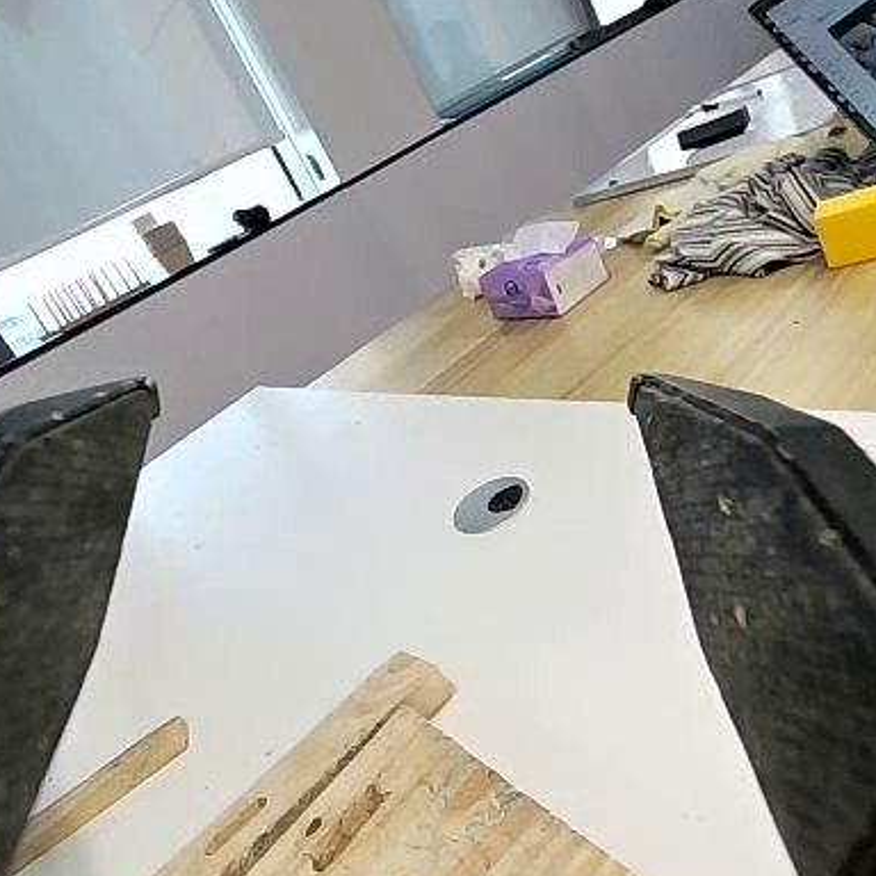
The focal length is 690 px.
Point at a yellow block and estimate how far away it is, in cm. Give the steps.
Pixel: (854, 224)
Endpoints: (847, 195), (866, 259)
Size in the image = √((866 − 847)² + (259 − 195)²) = 67 px
Physical size ≈ 5.2 cm
Depth = focal length × physical size / size in the image = 690 × 5.2 / 67 = 53.6 cm
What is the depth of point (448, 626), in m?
0.396
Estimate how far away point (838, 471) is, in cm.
6.4
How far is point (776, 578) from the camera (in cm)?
6.6
